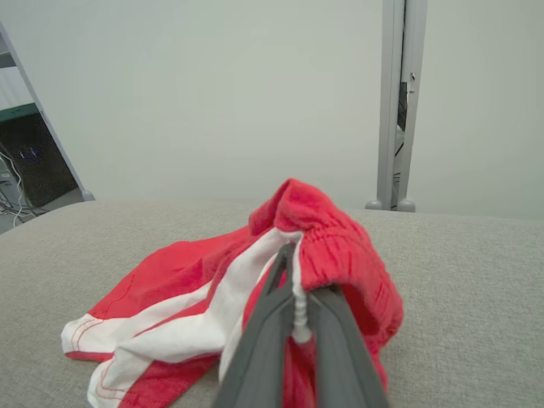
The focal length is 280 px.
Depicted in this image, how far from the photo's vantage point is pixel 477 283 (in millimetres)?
212

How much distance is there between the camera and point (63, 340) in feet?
0.679

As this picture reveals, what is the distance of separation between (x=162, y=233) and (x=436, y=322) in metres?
0.324

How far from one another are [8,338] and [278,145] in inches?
21.93

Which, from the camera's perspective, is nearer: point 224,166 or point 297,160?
point 297,160

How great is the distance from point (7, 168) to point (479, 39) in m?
1.882

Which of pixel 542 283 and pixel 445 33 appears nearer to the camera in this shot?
pixel 542 283

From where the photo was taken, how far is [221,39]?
616mm

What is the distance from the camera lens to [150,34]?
66.7 centimetres

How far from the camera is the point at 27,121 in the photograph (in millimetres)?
1482

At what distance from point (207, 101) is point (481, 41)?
0.557 m

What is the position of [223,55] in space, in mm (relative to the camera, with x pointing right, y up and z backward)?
(-102, 315, -629)

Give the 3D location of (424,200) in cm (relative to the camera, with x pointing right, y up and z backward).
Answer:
(34.6, 0.8, -61.3)

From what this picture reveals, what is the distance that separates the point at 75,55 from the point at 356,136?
2.405 feet

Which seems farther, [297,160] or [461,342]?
[297,160]

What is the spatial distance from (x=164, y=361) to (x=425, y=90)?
1.936 ft

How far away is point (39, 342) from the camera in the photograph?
232mm

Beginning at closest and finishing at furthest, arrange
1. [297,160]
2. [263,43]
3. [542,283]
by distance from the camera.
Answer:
1. [542,283]
2. [263,43]
3. [297,160]

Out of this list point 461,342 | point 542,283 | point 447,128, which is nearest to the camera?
point 461,342

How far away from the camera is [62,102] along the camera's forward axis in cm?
85.7

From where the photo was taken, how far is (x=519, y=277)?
0.698 ft

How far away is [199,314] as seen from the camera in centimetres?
16.7

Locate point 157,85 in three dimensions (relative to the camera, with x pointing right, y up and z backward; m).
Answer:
(-0.274, 0.283, -0.719)
